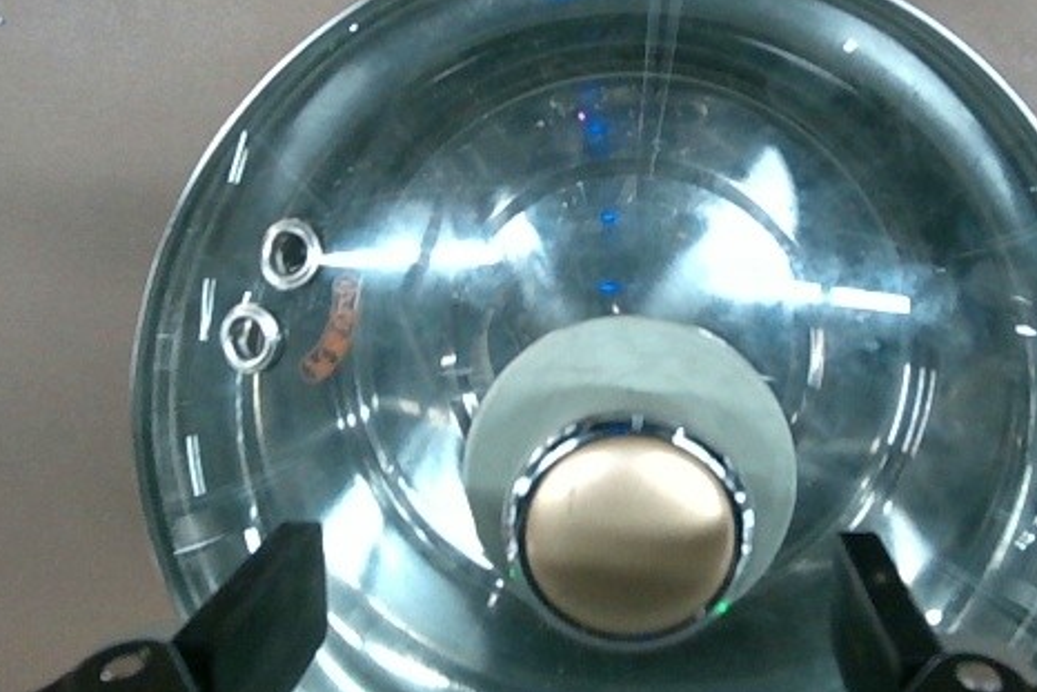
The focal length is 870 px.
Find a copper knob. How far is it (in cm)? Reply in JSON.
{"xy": [633, 526], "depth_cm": 14.8}
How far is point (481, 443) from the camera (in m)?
0.165
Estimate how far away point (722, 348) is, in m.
0.173
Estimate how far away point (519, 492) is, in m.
0.148
